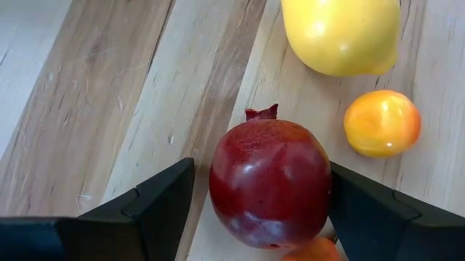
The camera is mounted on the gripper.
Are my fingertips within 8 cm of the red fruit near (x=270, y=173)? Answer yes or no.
Yes
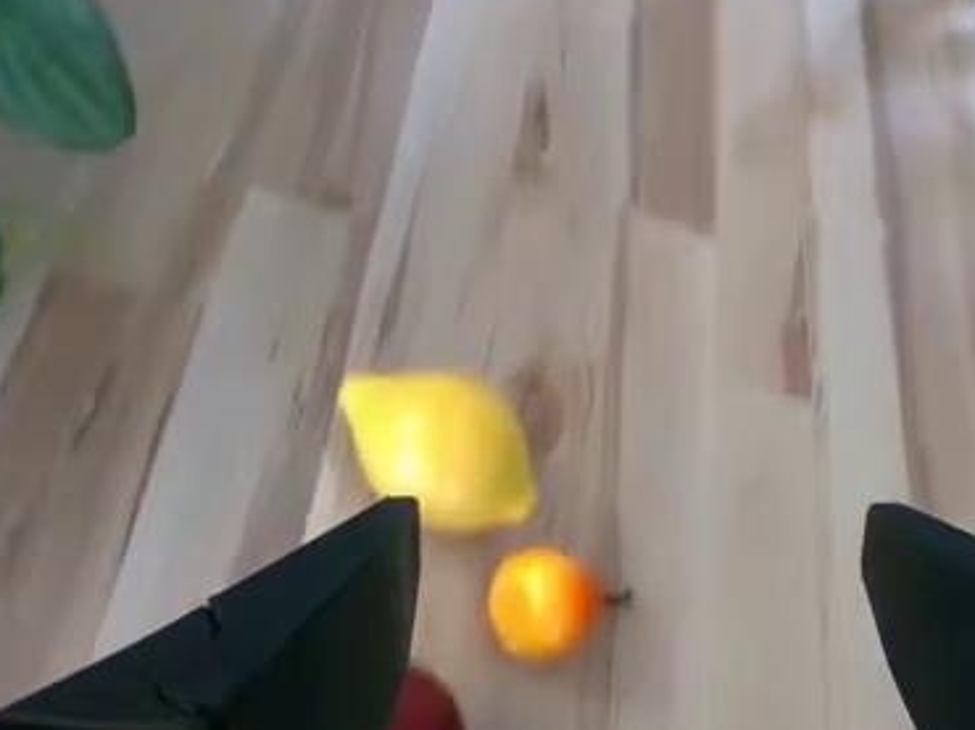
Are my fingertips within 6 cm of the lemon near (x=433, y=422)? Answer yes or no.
No
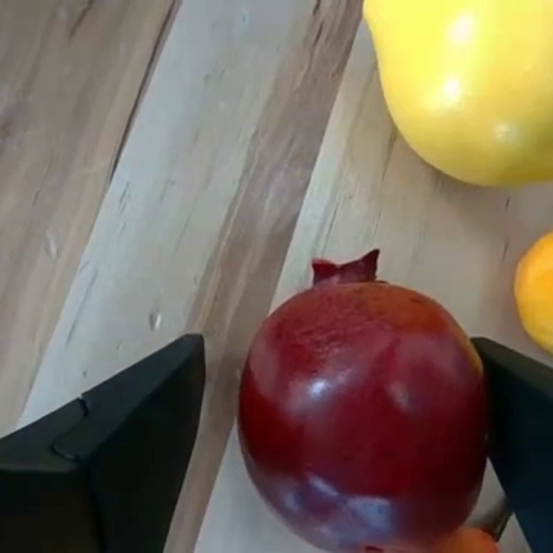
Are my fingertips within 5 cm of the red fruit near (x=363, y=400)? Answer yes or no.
Yes
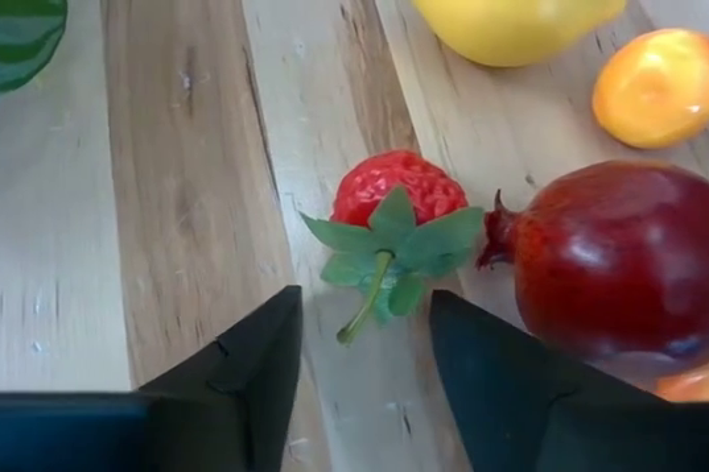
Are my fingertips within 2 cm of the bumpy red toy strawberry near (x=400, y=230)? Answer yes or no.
No
